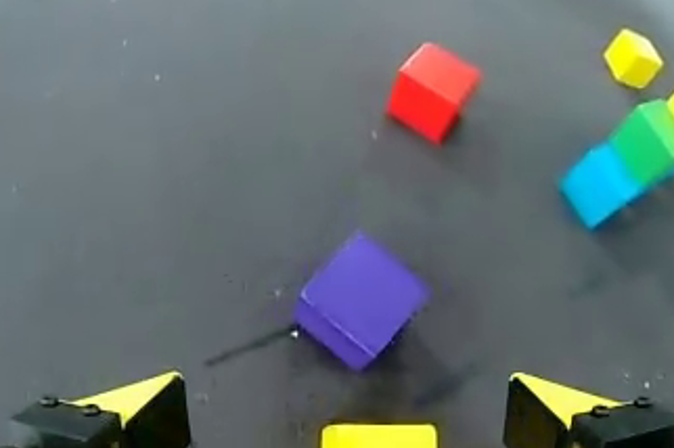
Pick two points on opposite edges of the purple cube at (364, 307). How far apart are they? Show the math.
Physical size ~ 3.0 cm
Endpoints: (321, 269), (396, 335)
Size in pixels = sqrt((396 - 321)**2 + (335 - 269)**2) = 100 px
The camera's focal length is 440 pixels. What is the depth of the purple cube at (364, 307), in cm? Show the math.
Distance = focal length * physical size / size in pixels = 440 * 3.0 / 100 = 13.2 cm
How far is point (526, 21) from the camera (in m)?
0.281
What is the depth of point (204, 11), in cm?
22.1
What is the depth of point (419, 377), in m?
0.153
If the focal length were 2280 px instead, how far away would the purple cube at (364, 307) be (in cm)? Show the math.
Distance = focal length * physical size / size in pixels = 2280 * 3.0 / 100 = 68.4 cm
